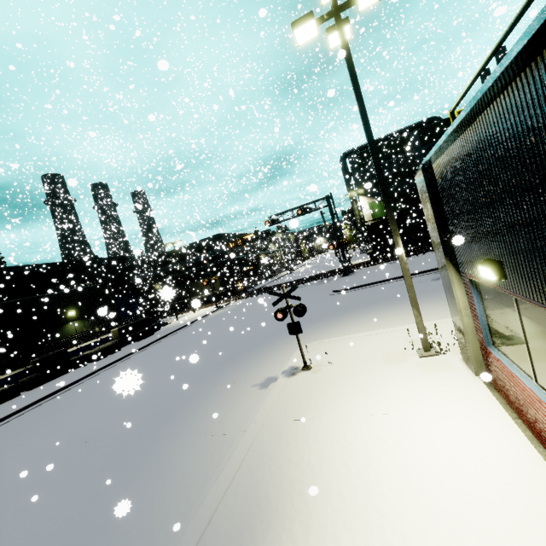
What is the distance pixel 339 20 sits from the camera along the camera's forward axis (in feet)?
24.3

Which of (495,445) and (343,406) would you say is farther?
(343,406)

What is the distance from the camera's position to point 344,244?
2916 cm

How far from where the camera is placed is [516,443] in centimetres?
429

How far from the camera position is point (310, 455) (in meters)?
5.27

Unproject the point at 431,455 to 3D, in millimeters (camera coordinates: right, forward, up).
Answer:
(2609, 4500, -3016)

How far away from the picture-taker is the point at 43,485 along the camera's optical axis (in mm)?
7367

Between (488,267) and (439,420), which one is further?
(439,420)

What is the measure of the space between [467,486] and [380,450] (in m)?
1.35

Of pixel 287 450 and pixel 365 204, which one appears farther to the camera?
pixel 365 204

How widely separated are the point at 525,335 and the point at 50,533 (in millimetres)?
9558

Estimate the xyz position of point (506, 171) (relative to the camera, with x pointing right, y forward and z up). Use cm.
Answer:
(274, 321, 119)

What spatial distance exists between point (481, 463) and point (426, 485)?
3.04 ft

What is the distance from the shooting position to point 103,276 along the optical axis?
37406mm

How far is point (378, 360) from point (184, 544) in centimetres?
637

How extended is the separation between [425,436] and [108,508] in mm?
6669

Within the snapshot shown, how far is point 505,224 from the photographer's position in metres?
3.56

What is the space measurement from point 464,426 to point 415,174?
5364 mm

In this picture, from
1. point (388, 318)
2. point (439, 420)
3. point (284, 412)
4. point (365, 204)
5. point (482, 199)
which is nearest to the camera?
point (482, 199)

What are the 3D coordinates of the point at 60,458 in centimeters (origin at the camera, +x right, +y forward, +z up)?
(-666, 857, -583)

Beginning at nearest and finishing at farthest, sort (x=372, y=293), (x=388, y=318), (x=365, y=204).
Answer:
(x=388, y=318) → (x=372, y=293) → (x=365, y=204)

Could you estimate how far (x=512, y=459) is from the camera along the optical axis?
4.04 m

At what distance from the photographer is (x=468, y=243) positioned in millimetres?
5043
